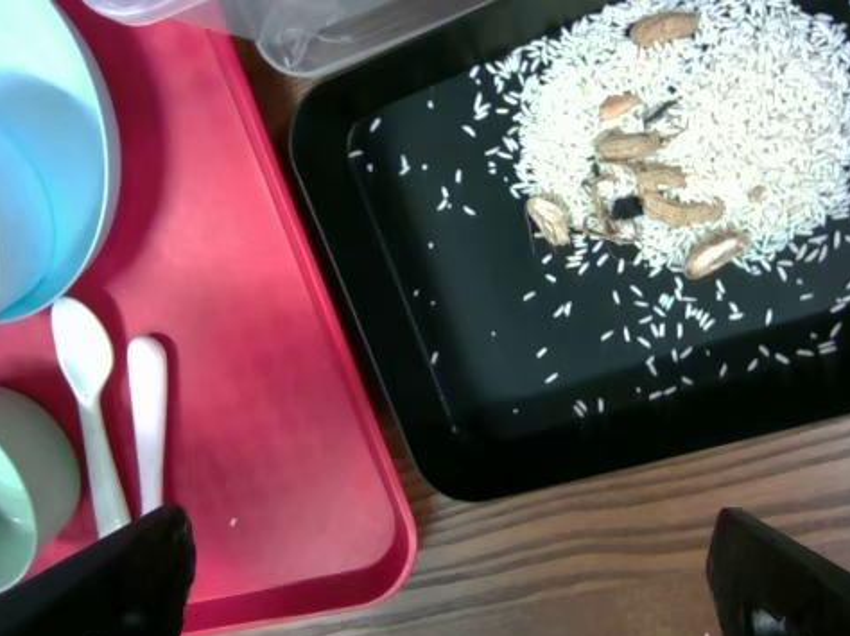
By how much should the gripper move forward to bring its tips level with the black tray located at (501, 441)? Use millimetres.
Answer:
Something like 162 mm.
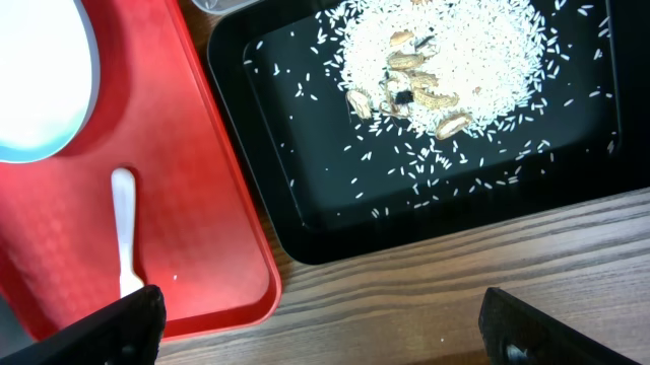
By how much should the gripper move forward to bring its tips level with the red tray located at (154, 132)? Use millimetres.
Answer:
Something like 198 mm.
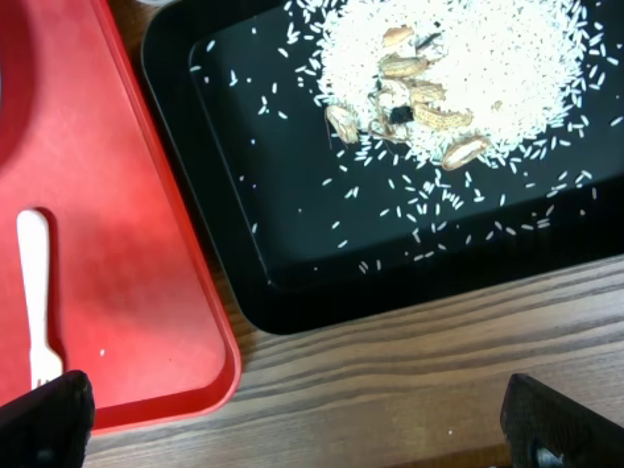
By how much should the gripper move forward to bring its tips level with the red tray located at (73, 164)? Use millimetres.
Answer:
Something like 197 mm.
